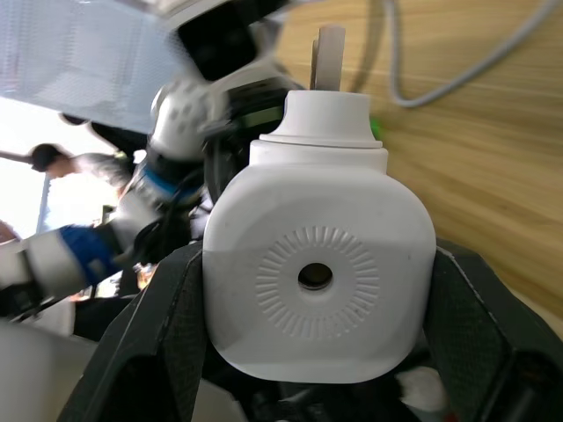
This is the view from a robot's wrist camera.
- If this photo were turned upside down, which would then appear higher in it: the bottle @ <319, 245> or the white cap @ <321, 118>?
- The bottle.
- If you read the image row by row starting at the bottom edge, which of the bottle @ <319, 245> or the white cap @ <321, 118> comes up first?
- The bottle.
